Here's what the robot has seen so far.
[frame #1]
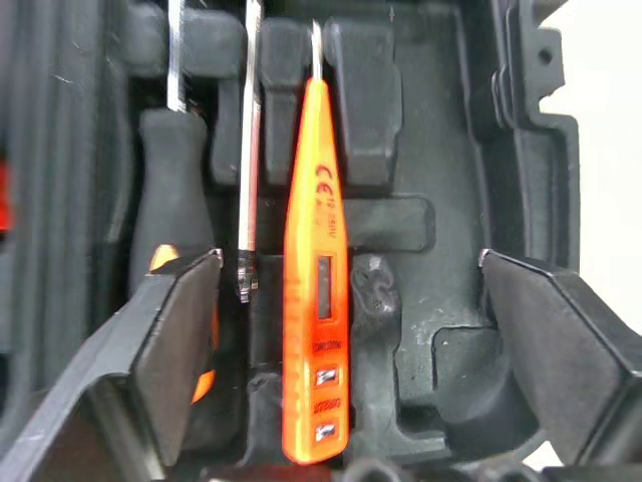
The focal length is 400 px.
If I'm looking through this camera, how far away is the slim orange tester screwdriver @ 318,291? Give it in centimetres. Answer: Roughly 10.6 centimeters.
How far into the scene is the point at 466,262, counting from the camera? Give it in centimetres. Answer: 13.5 centimeters, roughly.
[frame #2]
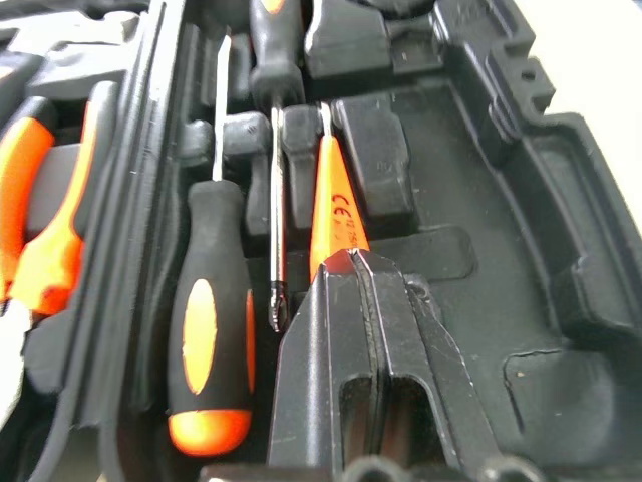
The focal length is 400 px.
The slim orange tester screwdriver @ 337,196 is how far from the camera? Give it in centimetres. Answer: Around 12.3 centimeters.
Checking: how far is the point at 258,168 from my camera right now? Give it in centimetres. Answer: About 14.0 centimeters.
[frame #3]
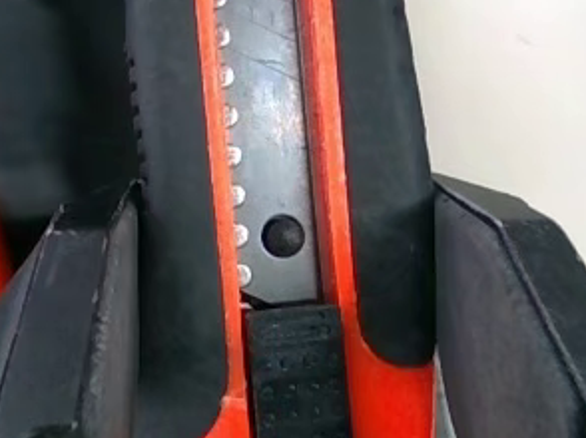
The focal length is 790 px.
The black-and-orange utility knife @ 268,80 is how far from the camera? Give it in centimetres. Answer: I'd say 10.1 centimeters.
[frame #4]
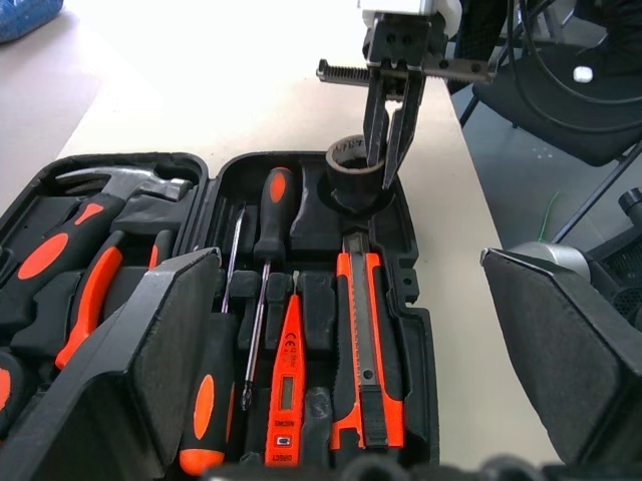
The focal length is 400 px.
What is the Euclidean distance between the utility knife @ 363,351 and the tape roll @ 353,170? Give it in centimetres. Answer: That's roughly 12.1 centimeters.
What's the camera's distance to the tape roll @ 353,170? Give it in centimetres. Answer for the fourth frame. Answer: Close to 27.1 centimeters.
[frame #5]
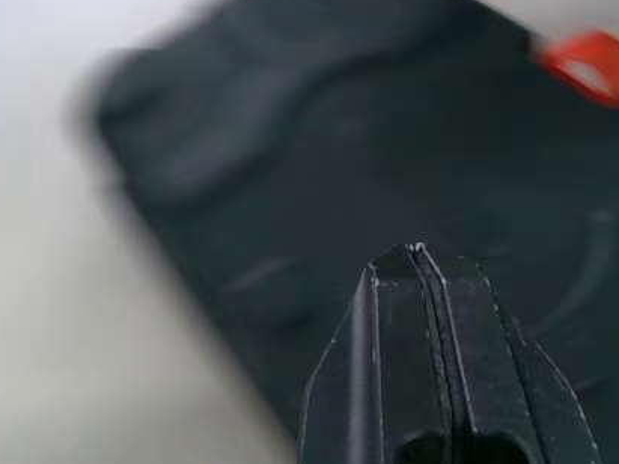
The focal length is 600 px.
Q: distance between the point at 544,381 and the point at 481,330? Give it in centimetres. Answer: That's roughly 0.9 centimeters.
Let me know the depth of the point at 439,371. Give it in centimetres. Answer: Its depth is about 6.3 centimeters.
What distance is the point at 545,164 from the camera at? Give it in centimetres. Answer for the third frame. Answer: Maybe 17.4 centimeters.
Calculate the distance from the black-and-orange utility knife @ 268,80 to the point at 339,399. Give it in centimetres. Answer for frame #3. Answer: Approximately 4.1 centimeters.
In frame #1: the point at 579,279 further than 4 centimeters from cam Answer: Yep.
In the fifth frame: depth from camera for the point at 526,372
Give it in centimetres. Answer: About 6.4 centimeters from the camera.
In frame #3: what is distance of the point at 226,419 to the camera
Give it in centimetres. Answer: It's 9.5 centimeters away.
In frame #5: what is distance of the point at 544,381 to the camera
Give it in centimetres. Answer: Looks like 6.4 centimeters.
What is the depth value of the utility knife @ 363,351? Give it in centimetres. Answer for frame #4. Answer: 22.0 centimeters from the camera.
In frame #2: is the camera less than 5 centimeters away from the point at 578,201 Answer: Nope.
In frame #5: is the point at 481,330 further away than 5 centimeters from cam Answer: Yep.
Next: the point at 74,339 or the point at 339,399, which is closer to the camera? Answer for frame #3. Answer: Going with the point at 74,339.
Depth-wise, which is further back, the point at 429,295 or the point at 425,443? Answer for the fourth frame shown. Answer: The point at 429,295 sits farther back.
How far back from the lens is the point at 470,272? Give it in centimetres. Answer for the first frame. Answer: 13.5 centimeters from the camera.
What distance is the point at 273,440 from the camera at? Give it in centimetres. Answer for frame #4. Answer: I'd say 19.2 centimeters.
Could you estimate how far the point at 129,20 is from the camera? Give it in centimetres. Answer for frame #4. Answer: Its depth is about 54.1 centimeters.
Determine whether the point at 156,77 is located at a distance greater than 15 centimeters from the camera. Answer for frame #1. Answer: Nope.
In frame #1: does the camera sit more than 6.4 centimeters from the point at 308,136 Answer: Yep.
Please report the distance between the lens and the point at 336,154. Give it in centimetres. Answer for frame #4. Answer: The camera is 29.2 centimeters from the point at 336,154.
